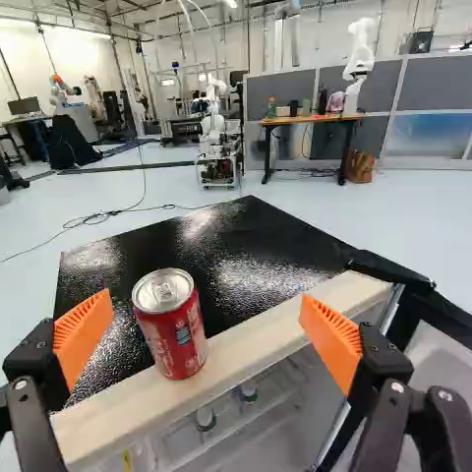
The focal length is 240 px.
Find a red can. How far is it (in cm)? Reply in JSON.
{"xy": [166, 309], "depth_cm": 18.8}
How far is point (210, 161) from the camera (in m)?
2.912
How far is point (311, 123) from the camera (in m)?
3.022
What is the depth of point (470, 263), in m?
1.475
